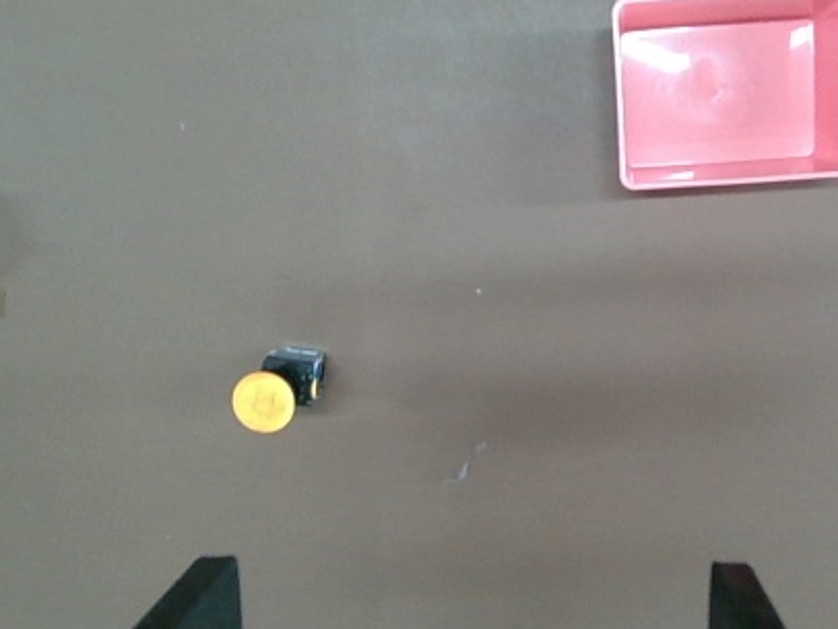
[request] Please tell me how far I should go up or down in the gripper's frame to center on the pink bin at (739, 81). Spell it out.
[reply] Up sixteen centimetres.
[request] how far till the fingertips are even with the yellow button
Spell it out.
[reply] Thirty-three centimetres.
[request] Advance the TCP 26 centimetres along its approach direction: would it remain short of the pink bin? (yes/no)
[reply] Yes.
